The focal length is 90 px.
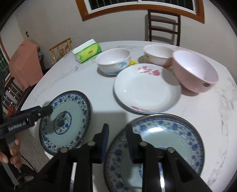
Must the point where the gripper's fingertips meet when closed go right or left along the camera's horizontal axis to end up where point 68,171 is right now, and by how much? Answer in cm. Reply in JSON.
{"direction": "left", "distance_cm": 4.0}

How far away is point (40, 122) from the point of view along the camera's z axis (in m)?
0.214

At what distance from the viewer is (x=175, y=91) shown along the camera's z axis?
196 mm

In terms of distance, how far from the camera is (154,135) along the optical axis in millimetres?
158

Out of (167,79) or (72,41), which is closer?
(167,79)

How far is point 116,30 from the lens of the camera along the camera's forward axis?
87.6cm

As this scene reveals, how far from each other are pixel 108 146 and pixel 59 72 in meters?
0.478

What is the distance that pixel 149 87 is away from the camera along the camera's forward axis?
23.6 cm

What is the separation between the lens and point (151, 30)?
745 millimetres

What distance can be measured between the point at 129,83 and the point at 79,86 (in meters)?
0.176

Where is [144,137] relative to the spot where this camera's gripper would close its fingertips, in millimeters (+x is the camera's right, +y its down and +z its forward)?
(52, 32, 30)

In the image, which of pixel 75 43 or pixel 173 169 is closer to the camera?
pixel 173 169

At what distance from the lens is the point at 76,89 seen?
294 millimetres

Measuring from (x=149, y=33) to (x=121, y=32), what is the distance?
0.365 metres

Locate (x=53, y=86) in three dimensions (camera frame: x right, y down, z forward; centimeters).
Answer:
(-30.2, -7.5, 35.4)

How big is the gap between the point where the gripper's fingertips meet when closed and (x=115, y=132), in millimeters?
63

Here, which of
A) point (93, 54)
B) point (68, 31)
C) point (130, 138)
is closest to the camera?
point (130, 138)

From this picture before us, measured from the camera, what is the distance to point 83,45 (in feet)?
1.259

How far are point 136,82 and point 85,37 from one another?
4.283 ft

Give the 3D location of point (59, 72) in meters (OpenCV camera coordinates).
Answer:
(-0.333, -0.173, 0.429)

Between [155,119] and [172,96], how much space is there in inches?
3.24

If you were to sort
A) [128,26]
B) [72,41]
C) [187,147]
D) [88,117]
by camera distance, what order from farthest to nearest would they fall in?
[72,41]
[128,26]
[88,117]
[187,147]

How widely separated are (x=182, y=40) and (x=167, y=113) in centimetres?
110.6

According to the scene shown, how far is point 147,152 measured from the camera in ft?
0.215

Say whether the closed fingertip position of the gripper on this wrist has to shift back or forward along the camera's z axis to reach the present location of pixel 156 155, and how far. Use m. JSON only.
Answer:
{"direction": "back", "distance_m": 0.069}

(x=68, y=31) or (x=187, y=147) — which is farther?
(x=68, y=31)

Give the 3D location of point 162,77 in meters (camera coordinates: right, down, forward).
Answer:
(0.135, -0.073, 0.236)
